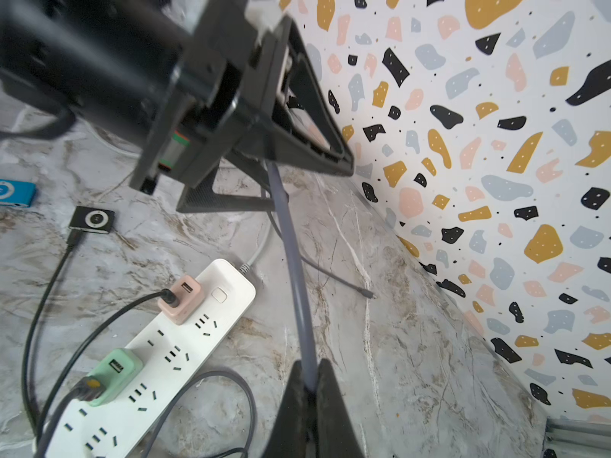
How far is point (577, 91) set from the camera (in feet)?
0.94

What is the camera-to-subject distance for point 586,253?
341 millimetres

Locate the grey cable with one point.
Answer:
(294, 257)

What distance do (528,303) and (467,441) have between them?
231 mm

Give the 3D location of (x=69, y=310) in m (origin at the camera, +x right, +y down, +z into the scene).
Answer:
(-0.266, 0.086, 0.297)

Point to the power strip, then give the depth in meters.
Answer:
[234,292], 0.341 meters

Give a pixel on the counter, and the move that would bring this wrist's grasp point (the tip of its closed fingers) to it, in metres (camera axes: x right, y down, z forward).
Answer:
(407,357), offset (0.166, 0.148, 0.328)

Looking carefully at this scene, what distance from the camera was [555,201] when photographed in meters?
0.34

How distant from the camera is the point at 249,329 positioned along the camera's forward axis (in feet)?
1.17

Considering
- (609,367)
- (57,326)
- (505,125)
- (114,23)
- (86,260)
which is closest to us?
(114,23)

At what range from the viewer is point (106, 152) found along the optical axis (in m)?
0.38

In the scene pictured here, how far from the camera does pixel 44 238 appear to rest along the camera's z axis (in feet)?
1.04

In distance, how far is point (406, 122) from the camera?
43.3 centimetres

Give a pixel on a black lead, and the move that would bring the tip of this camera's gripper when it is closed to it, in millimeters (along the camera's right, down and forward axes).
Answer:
[40,305], offset (-288, 27, 189)

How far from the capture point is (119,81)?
0.10 metres

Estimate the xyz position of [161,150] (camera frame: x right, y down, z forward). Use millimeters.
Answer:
(-64, -33, 117)

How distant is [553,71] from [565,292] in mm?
293

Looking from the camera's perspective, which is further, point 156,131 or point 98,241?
point 98,241

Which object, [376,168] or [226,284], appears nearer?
[226,284]

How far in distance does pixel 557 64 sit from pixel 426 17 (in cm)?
16.7

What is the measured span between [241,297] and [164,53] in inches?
11.19
